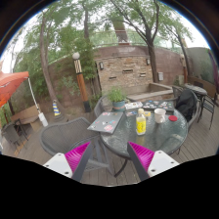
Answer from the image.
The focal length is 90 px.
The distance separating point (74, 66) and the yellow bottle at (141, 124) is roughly two hundred ninety-one centimetres.
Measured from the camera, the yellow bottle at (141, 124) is fifty centimetres away.
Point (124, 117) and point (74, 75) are two hundred sixty-one centimetres apart.
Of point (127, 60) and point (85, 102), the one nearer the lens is point (85, 102).
